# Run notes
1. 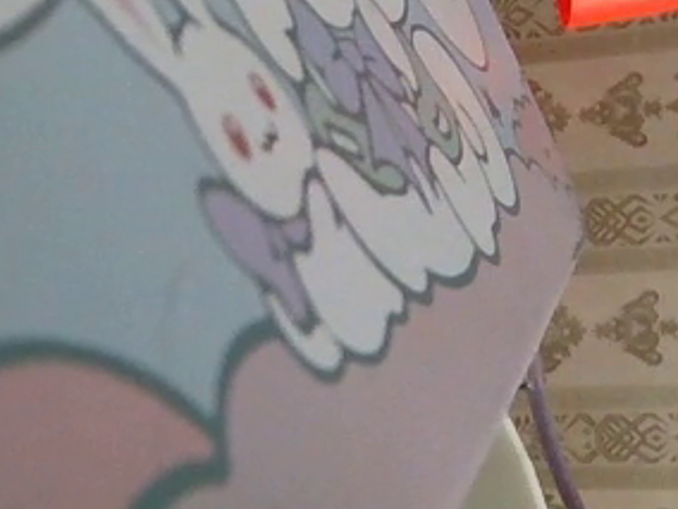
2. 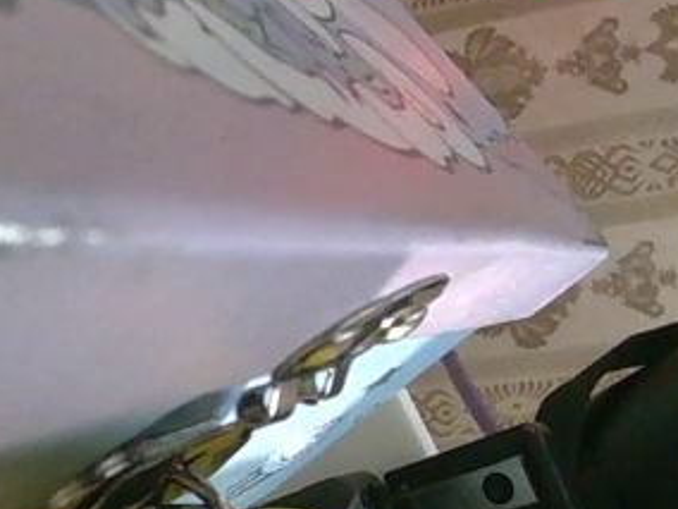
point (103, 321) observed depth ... 5.3 cm.
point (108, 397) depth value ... 6.2 cm.
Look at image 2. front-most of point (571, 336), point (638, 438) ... Point (638, 438).
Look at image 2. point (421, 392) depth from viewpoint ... 63.5 cm.
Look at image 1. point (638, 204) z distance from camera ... 63.6 cm.
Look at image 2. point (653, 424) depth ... 23.6 cm.
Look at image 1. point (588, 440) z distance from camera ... 64.5 cm.
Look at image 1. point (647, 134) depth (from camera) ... 63.3 cm.
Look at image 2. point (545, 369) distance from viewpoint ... 62.6 cm.
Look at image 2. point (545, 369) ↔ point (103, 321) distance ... 59.5 cm.
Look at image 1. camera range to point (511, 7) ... 64.2 cm.
